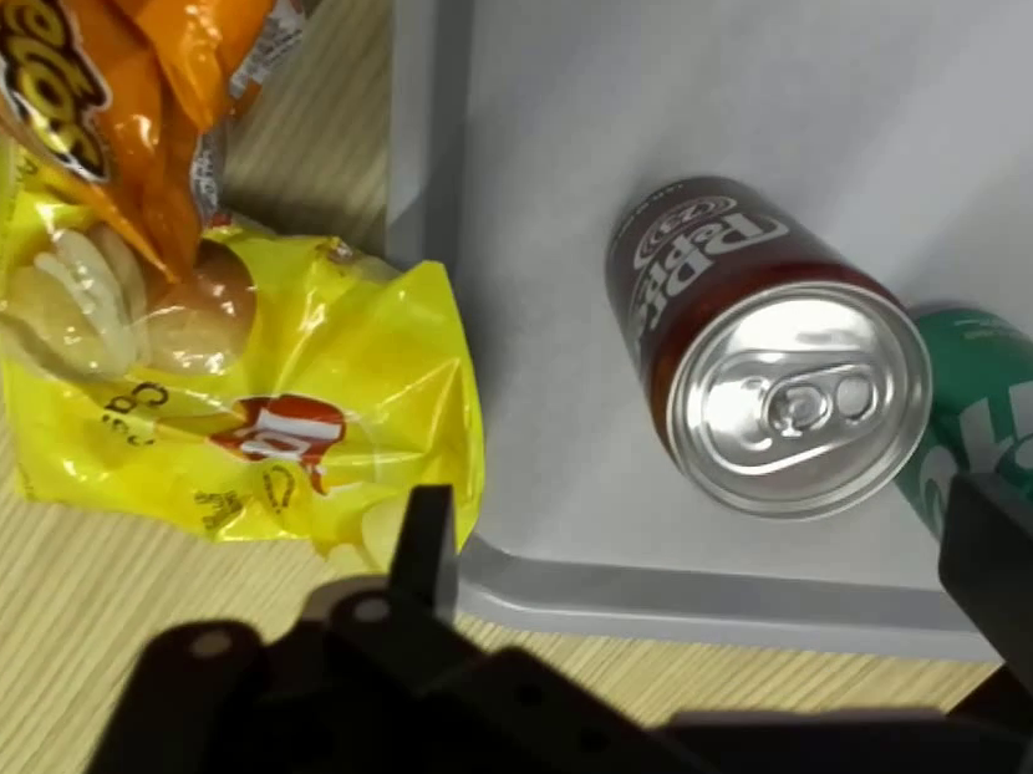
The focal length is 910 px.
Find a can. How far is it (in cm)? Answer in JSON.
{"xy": [773, 340], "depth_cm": 18.0}
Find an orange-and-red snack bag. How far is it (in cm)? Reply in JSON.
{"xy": [108, 64], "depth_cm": 20.7}
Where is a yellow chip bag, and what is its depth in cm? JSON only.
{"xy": [242, 396], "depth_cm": 25.5}
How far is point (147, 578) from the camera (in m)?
0.327
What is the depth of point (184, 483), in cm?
26.9
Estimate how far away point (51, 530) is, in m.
0.317
